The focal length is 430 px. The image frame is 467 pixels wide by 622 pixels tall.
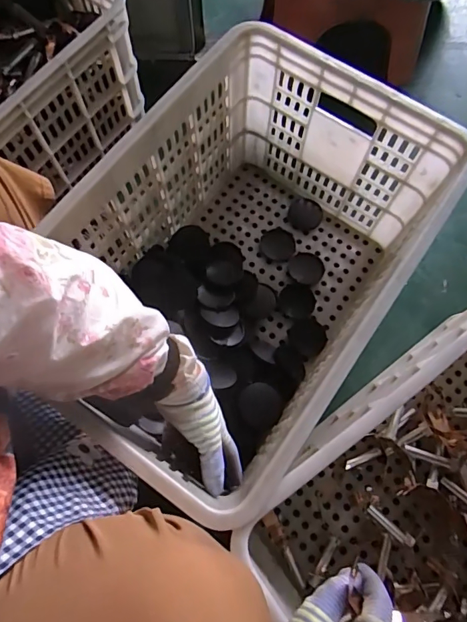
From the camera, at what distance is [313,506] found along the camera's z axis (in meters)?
0.635

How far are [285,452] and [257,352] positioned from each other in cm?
26.1

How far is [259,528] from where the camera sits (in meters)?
0.623

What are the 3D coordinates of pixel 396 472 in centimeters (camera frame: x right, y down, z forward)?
(24.3, 24.0, 65.0)

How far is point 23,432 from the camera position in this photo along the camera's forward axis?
0.500 metres

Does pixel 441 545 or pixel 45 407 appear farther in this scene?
pixel 441 545

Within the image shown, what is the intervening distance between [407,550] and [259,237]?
0.530 metres

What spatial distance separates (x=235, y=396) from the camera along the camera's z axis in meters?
0.621

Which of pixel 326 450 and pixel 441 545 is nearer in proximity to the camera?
pixel 326 450

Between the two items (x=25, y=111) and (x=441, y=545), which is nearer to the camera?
(x=25, y=111)

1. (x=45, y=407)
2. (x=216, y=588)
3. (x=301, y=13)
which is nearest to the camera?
(x=216, y=588)

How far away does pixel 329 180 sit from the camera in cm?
71.9

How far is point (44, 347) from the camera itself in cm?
30.2

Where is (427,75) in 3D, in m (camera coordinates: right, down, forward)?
(0.405, -0.493, 0.902)

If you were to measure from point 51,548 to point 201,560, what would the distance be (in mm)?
111

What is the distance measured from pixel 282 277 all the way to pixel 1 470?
52.5cm

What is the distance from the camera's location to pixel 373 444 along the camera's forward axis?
2.146 ft

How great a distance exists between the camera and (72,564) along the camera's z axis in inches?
10.73

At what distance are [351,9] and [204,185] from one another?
1.336ft

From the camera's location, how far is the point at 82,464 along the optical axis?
1.395ft

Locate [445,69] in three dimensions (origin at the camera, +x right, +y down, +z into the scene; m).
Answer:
(0.447, -0.511, 0.912)

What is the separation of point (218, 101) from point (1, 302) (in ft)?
1.554

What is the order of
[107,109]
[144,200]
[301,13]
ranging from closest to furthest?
[144,200] → [107,109] → [301,13]
